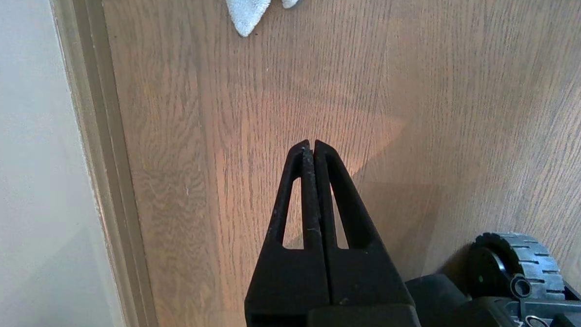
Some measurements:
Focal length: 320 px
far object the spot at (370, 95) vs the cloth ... the spot at (370, 95)
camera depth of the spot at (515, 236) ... 47.6 cm
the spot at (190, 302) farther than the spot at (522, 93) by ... 15.5 cm
